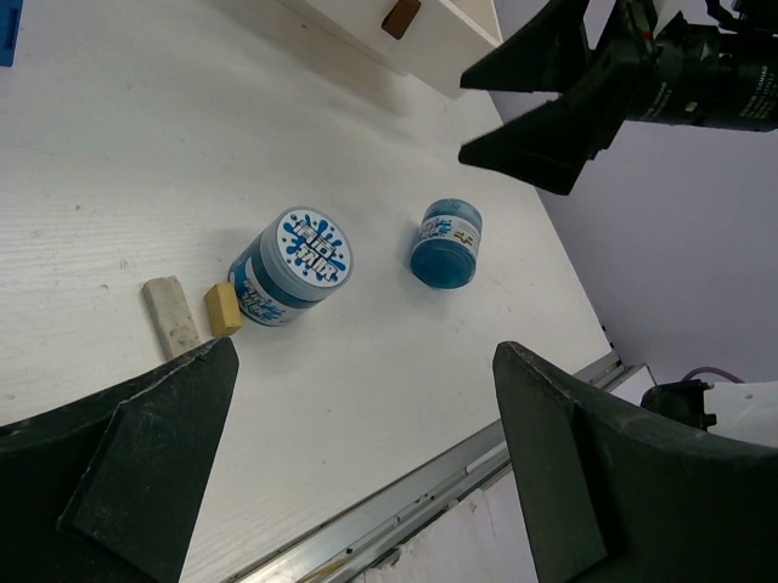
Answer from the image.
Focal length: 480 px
Tell me the x, y and z of the grey eraser as seen from the camera, in cm, with x right, y down, z forward.

-13.8, -0.3, 30.3

Where would the splash-print lid be in the camera's coordinate system (x right, y down, z forward)? Give x, y, z in cm.

-4.8, -3.2, 31.7

Relative to the camera, what is the 3D location of the small blue jar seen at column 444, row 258? Give three values in cm along the axes x right, y down, z forward.

6.2, -3.7, 46.1

